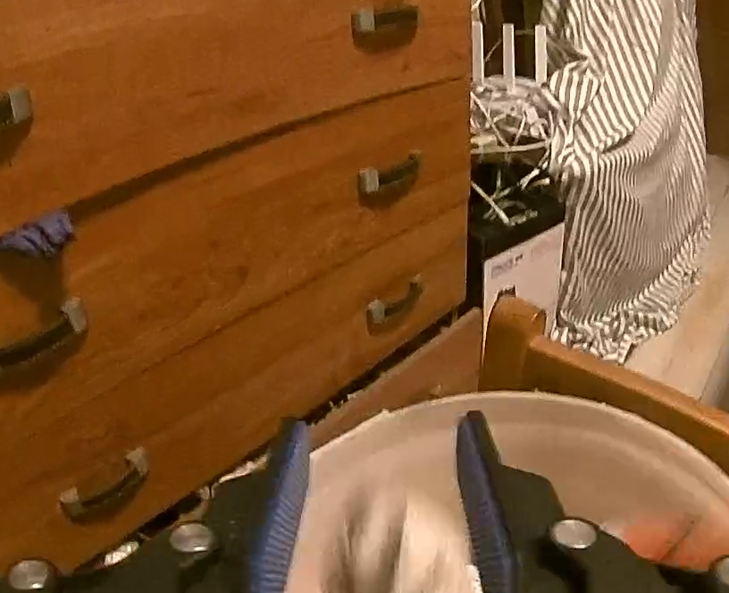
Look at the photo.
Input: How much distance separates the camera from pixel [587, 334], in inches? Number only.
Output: 43.3
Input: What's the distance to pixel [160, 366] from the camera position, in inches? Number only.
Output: 20.1
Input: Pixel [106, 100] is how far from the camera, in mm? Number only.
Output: 377
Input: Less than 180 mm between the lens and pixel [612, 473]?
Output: nope
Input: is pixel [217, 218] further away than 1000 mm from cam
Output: nope
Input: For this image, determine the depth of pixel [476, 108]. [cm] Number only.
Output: 98.9
